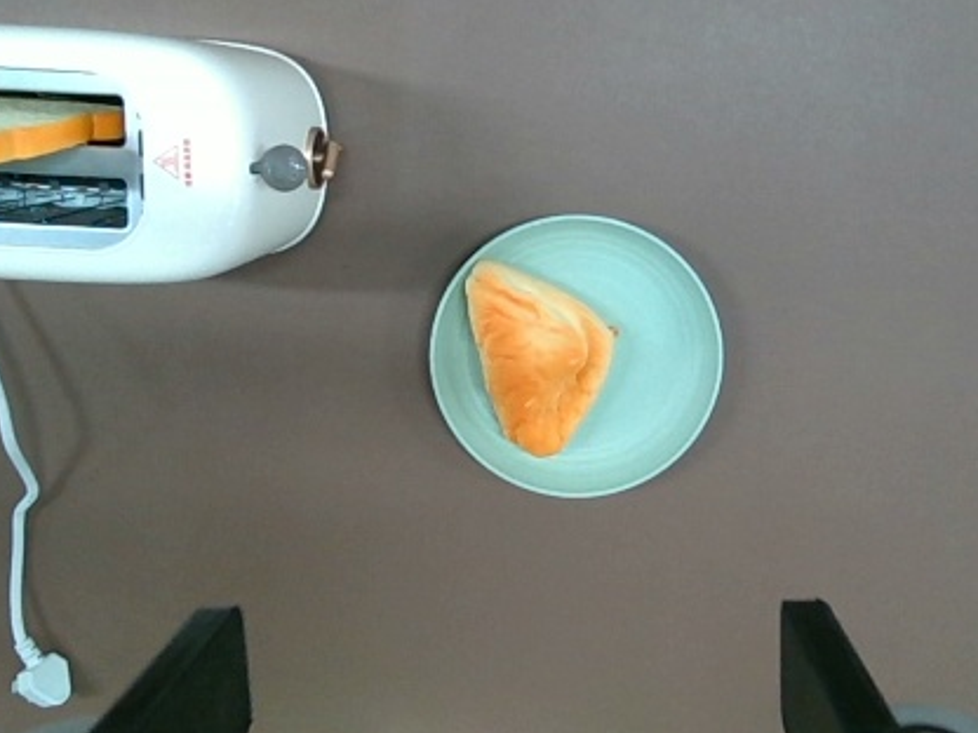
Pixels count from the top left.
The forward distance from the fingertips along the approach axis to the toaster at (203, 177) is 31.1 cm.
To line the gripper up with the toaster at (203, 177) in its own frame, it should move 18.1 cm left and 6.8 cm up.
